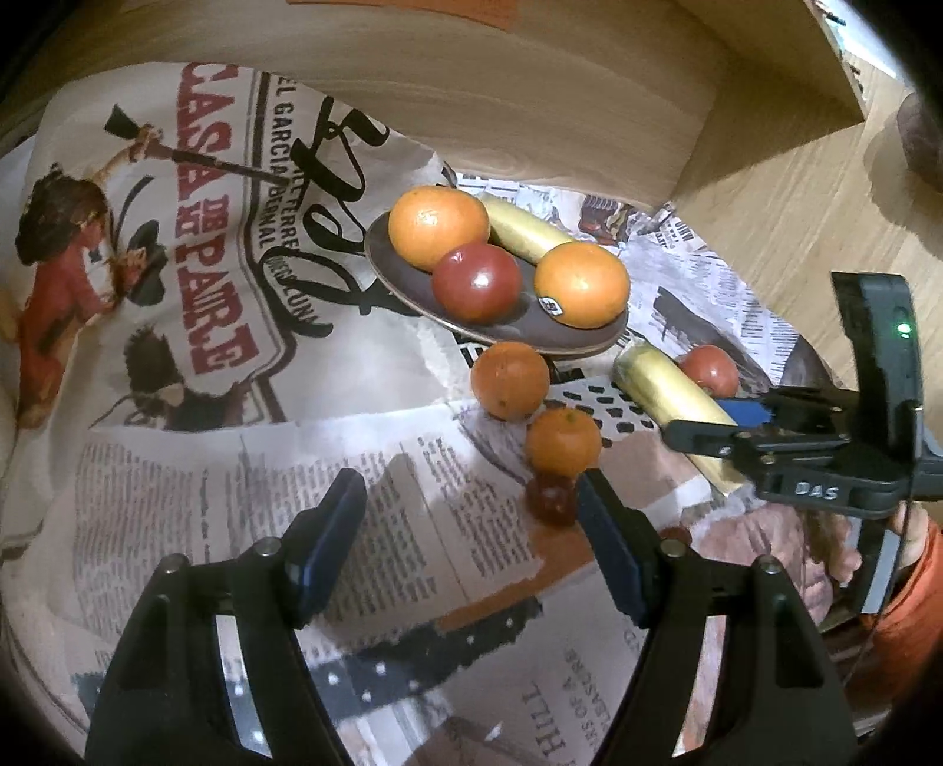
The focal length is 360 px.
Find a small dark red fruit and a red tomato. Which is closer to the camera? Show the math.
Small dark red fruit: pixel (476, 283), depth: about 18.4 cm
Red tomato: pixel (708, 365), depth: about 20.5 cm
Compare the depths: 18.4 < 20.5
Closer to the camera: small dark red fruit
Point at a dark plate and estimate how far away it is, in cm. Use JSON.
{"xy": [528, 325], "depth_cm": 22.4}
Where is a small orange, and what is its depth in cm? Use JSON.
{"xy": [564, 440], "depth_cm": 14.8}
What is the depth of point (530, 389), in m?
0.16
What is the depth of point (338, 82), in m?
0.22
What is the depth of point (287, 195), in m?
0.20
